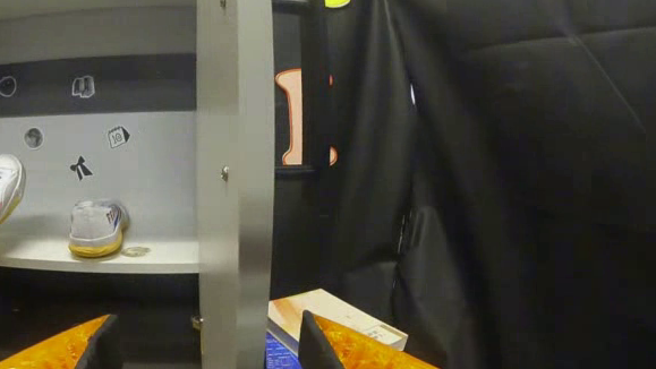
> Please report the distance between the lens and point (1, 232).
37.2 cm
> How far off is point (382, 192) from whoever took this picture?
104.1 cm
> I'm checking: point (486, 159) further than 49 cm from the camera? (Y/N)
Y
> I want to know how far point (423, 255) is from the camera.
101.5 cm
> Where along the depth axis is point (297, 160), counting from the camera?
94.6 cm
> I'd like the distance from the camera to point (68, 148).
52.8 cm
